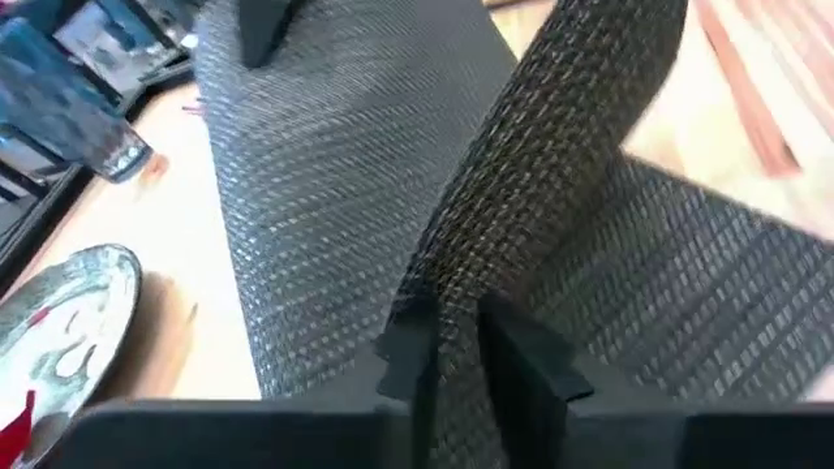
The distance separating the plate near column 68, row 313 from the fingertips is 0.388 m.
